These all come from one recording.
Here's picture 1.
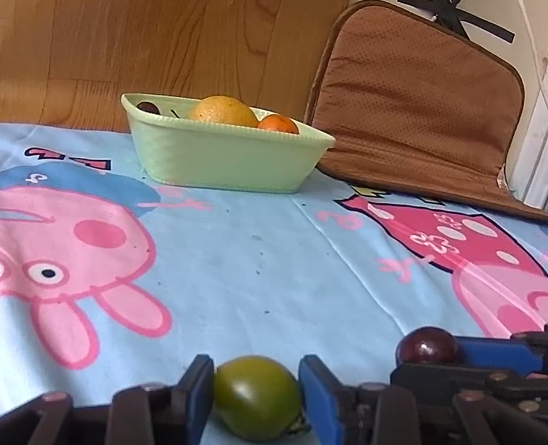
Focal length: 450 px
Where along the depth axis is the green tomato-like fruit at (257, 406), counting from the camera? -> Close to 5.2 inches.
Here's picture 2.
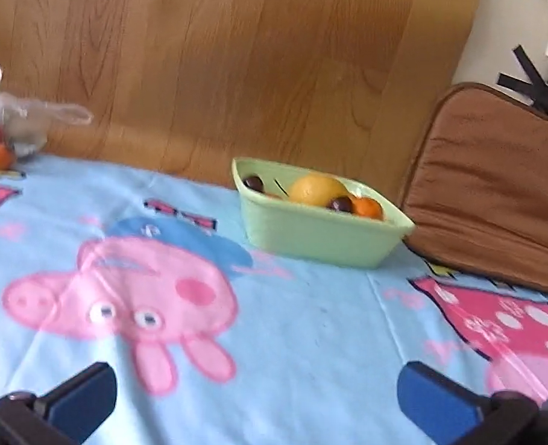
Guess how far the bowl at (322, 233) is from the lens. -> The depth is 15.8 inches.
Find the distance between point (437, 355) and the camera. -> That's 12.4 inches.
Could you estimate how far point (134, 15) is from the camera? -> Point (134, 15) sits about 21.2 inches away.
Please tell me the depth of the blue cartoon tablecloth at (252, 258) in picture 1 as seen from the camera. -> Maybe 10.3 inches.
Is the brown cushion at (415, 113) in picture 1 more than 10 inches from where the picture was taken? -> yes
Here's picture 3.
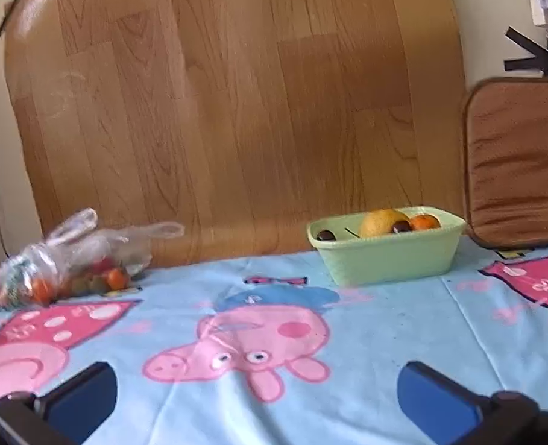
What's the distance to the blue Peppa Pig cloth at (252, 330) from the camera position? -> Close to 16.0 inches.
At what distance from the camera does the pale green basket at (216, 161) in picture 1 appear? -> Maybe 13.5 inches.
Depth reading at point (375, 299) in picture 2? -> Roughly 14.7 inches from the viewpoint.
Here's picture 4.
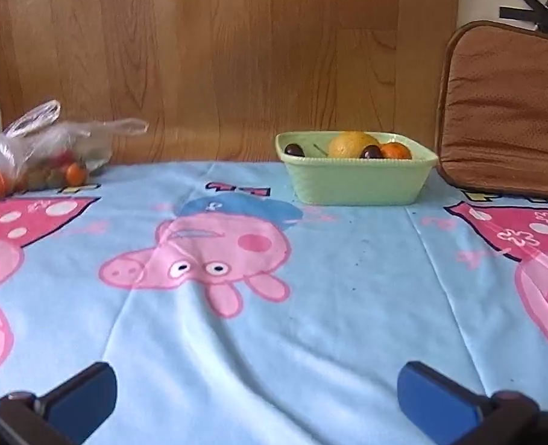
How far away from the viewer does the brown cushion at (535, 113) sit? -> Around 23.9 inches.
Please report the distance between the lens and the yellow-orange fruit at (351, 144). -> It's roughly 19.9 inches from the lens.
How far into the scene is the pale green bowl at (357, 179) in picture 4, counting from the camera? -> 18.1 inches from the camera.
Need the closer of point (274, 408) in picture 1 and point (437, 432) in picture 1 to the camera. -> Point (437, 432) in picture 1 is closest.
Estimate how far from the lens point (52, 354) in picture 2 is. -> The camera is 8.7 inches from point (52, 354) in picture 2.
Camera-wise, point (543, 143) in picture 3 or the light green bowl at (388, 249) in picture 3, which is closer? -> The light green bowl at (388, 249) in picture 3 is closer to the camera.
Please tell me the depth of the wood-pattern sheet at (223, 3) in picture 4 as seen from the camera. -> The depth is 23.6 inches.
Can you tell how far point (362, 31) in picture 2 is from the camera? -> About 21.1 inches from the camera.
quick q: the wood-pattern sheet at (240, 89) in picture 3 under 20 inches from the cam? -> no
